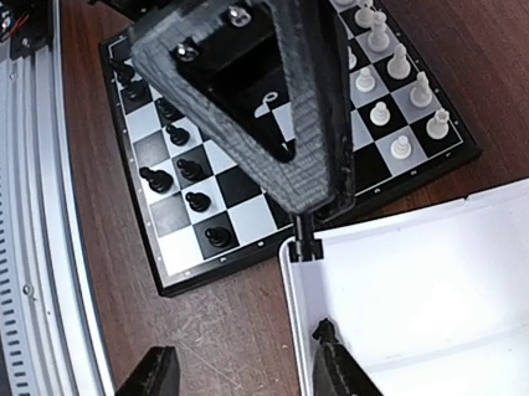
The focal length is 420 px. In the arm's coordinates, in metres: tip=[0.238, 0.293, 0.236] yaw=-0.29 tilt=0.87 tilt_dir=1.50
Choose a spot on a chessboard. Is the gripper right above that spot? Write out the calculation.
Chessboard: pixel (201, 237)
Where the gripper would land: (322, 333)
Offset right in the picture ~ -0.089 m
Offset up in the picture ~ 0.079 m
Picture right, in the arm's axes = (cos(yaw), sin(yaw)) = (cos(-0.29), sin(-0.29)) = (0.958, -0.286)
Picture up, in the arm's axes = (-sin(yaw), cos(yaw)) = (0.286, 0.958)
Move = offset right * picture right + offset up * picture up = -0.089 * (0.958, -0.286) + 0.079 * (0.286, 0.958) = (-0.063, 0.101) m
Goal = tip + move = (0.238, 0.293) + (-0.063, 0.101) = (0.175, 0.394) m
Distance to move = sqrt((-0.063)**2 + 0.101**2) = 0.119 m
Lined up (within 0.02 m)? 0.119 >= 0.02, so no
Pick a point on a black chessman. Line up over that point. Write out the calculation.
Black chessman: pixel (179, 137)
Where the gripper would land: (322, 333)
Offset right in the picture ~ -0.109 m
Offset up in the picture ~ 0.167 m
Picture right, in the arm's axes = (cos(yaw), sin(yaw)) = (cos(-0.29), sin(-0.29)) = (0.958, -0.286)
Picture up, in the arm's axes = (-sin(yaw), cos(yaw)) = (0.286, 0.958)
Move = offset right * picture right + offset up * picture up = -0.109 * (0.958, -0.286) + 0.167 * (0.286, 0.958) = (-0.057, 0.191) m
Goal = tip + move = (0.238, 0.293) + (-0.057, 0.191) = (0.181, 0.484) m
Distance to move = sqrt((-0.057)**2 + 0.191**2) = 0.199 m
Lined up before moving (within 0.02 m)? 0.199 >= 0.02, so no
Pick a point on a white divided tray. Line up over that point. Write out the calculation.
White divided tray: pixel (445, 298)
Where the gripper would land: (322, 333)
Offset right in the picture ~ 0.094 m
Offset up in the picture ~ 0.017 m
Picture right, in the arm's axes = (cos(yaw), sin(yaw)) = (cos(-0.29), sin(-0.29)) = (0.958, -0.286)
Picture up, in the arm's axes = (-sin(yaw), cos(yaw)) = (0.286, 0.958)
Move = offset right * picture right + offset up * picture up = 0.094 * (0.958, -0.286) + 0.017 * (0.286, 0.958) = (0.095, -0.011) m
Goal = tip + move = (0.238, 0.293) + (0.095, -0.011) = (0.333, 0.282) m
Distance to move = sqrt(0.095**2 + (-0.011)**2) = 0.096 m
Lined up before moving (within 0.02 m)? 0.096 >= 0.02, so no
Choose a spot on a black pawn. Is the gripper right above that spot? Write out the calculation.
Black pawn: pixel (160, 180)
Where the gripper would land: (322, 333)
Offset right in the picture ~ -0.124 m
Offset up in the picture ~ 0.128 m
Picture right, in the arm's axes = (cos(yaw), sin(yaw)) = (cos(-0.29), sin(-0.29)) = (0.958, -0.286)
Picture up, in the arm's axes = (-sin(yaw), cos(yaw)) = (0.286, 0.958)
Move = offset right * picture right + offset up * picture up = -0.124 * (0.958, -0.286) + 0.128 * (0.286, 0.958) = (-0.082, 0.158) m
Goal = tip + move = (0.238, 0.293) + (-0.082, 0.158) = (0.156, 0.451) m
Distance to move = sqrt((-0.082)**2 + 0.158**2) = 0.178 m
Lined up (within 0.02 m)? 0.178 >= 0.02, so no
